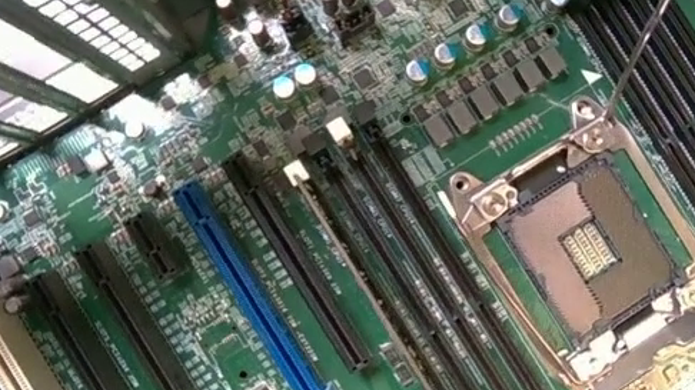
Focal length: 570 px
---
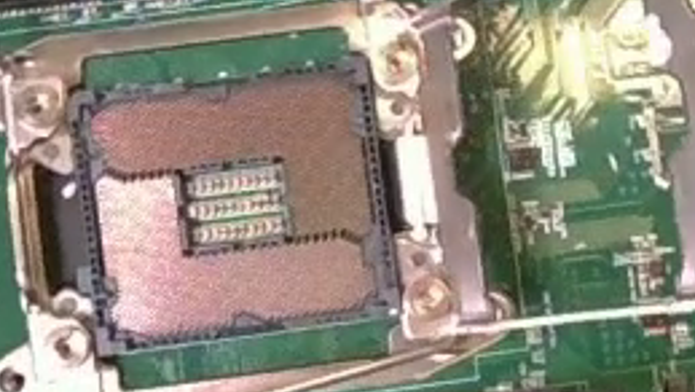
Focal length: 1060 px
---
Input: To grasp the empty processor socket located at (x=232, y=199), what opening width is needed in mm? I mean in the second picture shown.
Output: 58
